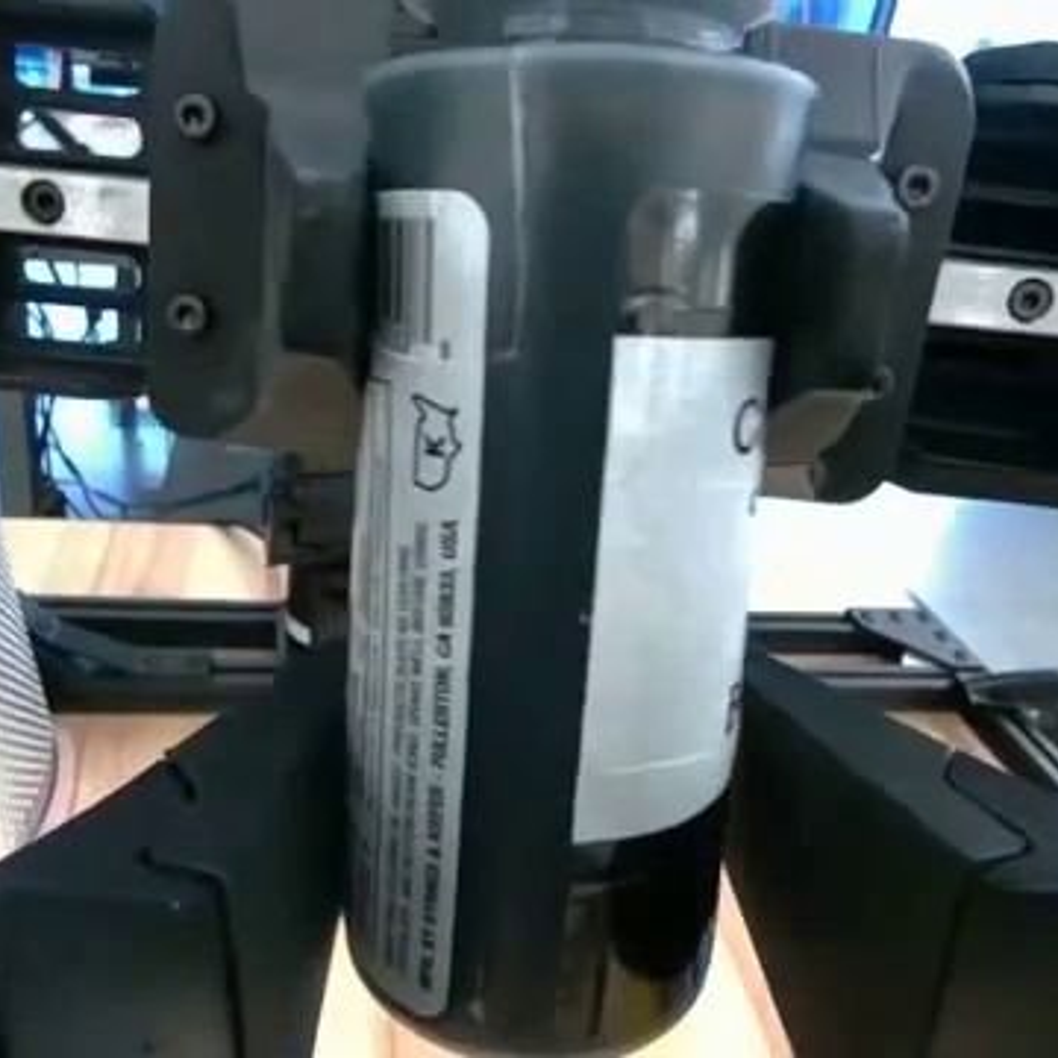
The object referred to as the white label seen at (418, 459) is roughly 0.070 metres long.
